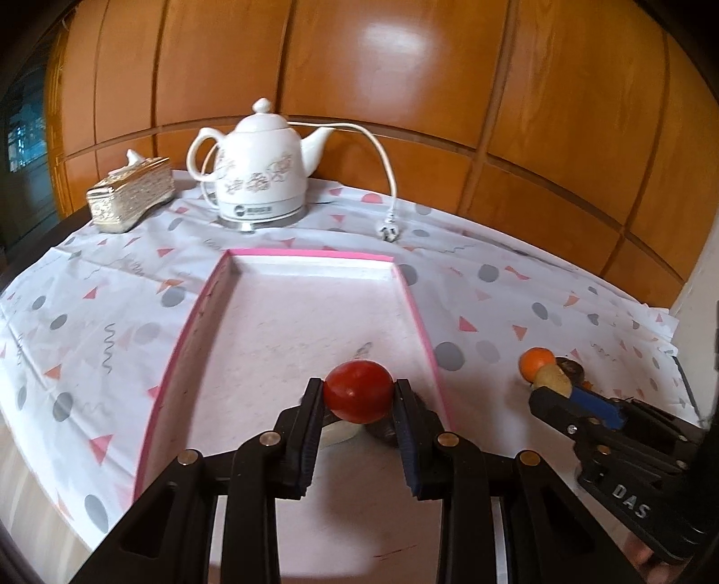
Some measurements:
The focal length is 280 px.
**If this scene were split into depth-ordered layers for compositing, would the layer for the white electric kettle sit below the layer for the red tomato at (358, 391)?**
yes

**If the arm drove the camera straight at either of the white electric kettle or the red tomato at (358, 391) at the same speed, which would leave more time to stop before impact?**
the white electric kettle

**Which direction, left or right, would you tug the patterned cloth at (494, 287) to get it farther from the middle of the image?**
right

